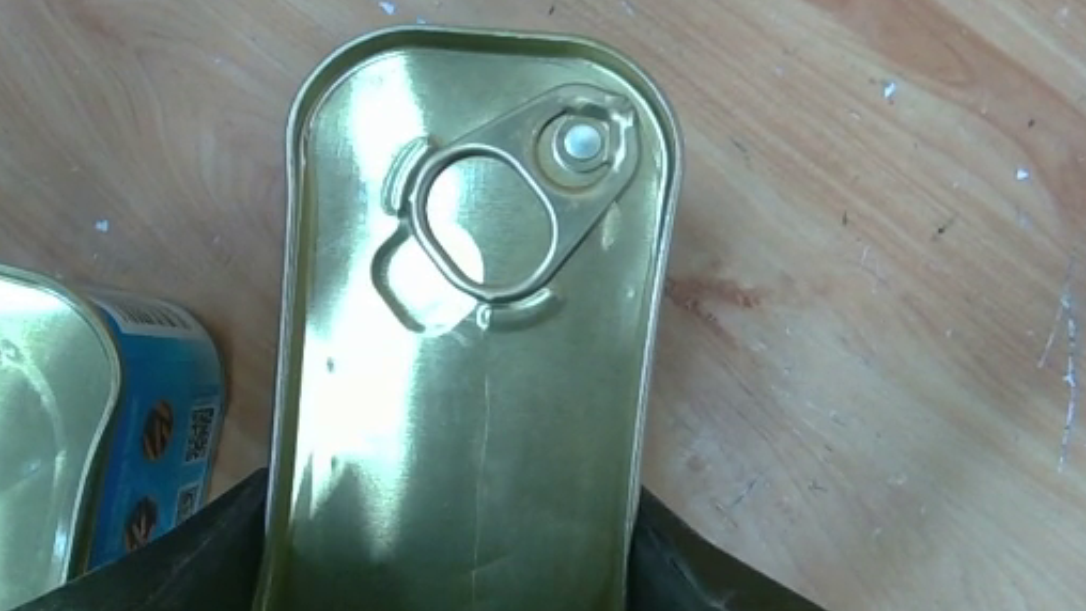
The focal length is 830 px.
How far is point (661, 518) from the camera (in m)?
0.118
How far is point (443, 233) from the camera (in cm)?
11.7
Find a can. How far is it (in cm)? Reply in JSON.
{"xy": [7, 424], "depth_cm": 12.3}
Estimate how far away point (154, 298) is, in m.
0.171
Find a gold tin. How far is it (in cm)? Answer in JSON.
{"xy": [488, 178], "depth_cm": 11.6}
